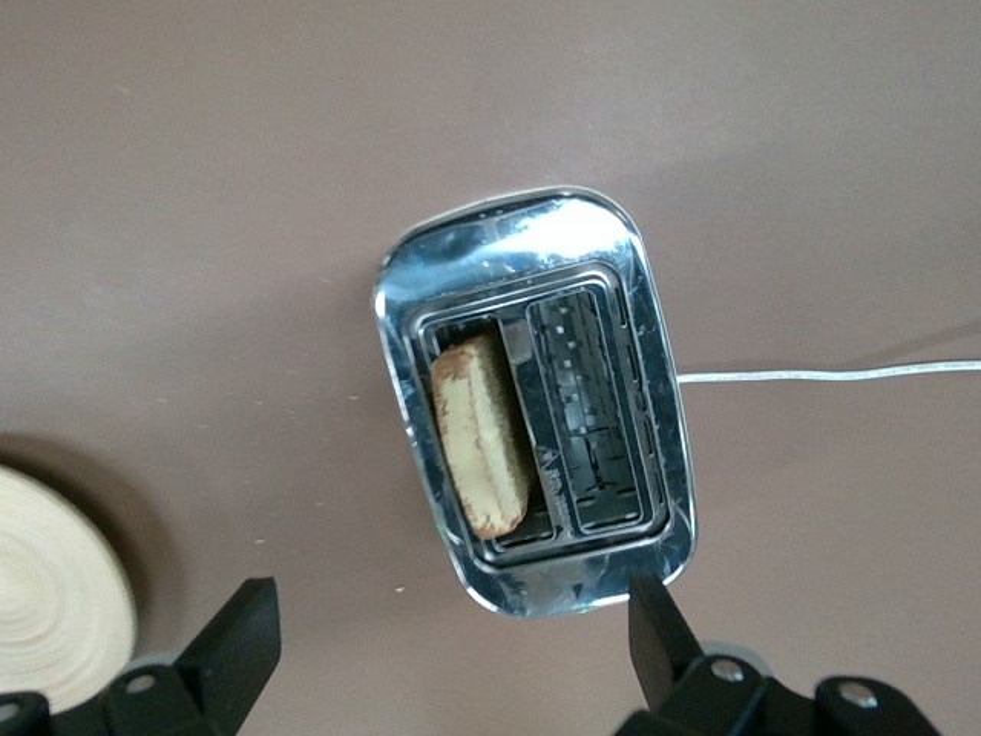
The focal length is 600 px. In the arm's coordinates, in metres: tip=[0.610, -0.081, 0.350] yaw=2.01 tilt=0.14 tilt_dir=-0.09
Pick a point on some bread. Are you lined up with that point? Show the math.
Bread: at (479, 414)
Spot straight below the gripper: (490, 418)
Offset right in the image ≈ -0.006 m
Offset up in the image ≈ 0.003 m
Image right, in the arm's axes = (cos(yaw), sin(yaw)) = (cos(2.01), sin(2.01)) = (-0.425, 0.905)
Image up, in the arm's axes = (-sin(yaw), cos(yaw)) = (-0.905, -0.425)
Move = offset right × image right + offset up × image up = -0.006 × (-0.425, 0.905) + 0.003 × (-0.905, -0.425) = (0.000, -0.007) m
Target = tip + move = (0.610, -0.081) + (0.000, -0.007) = (0.610, -0.088) m
Distance to move = √(0.000² + (-0.007)²) = 0.007 m
Lined up (within 0.02 m)? 0.007 < 0.02, so yes
